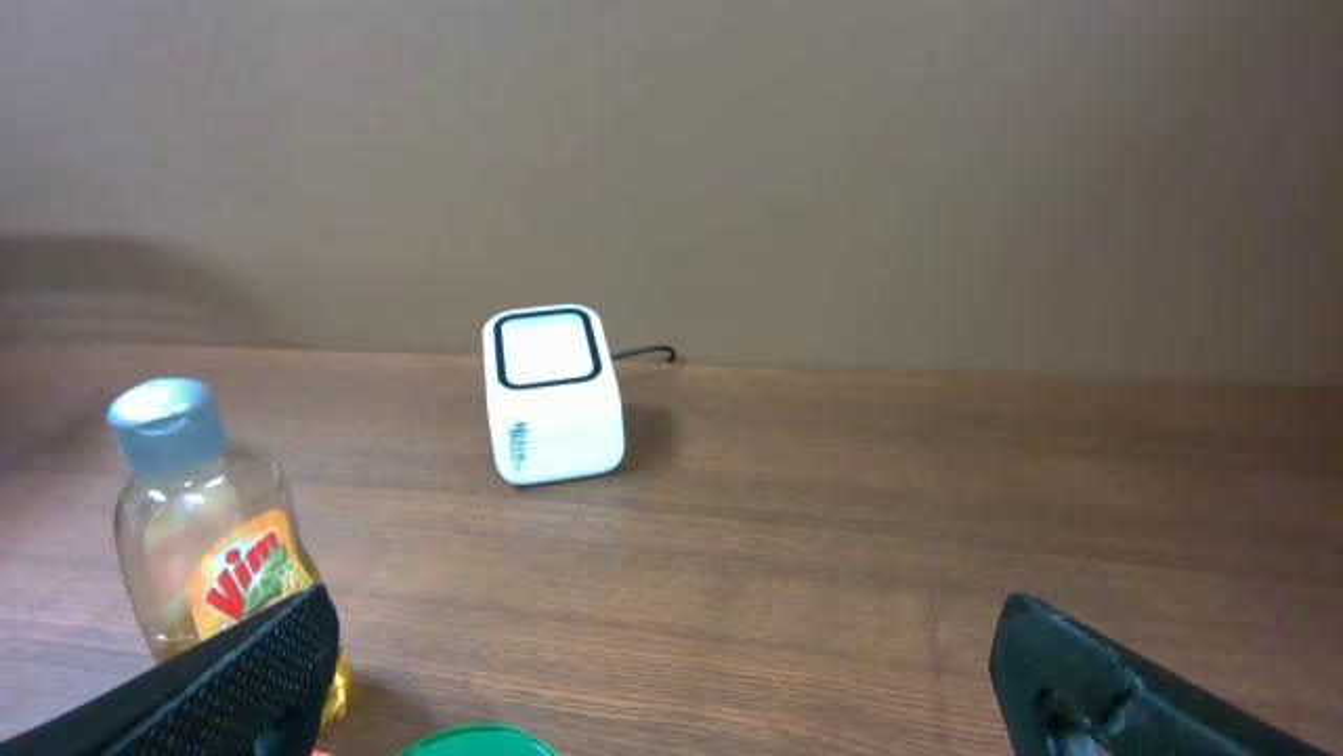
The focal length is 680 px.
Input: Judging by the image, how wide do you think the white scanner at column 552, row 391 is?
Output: About 3.4 in, judging by the image.
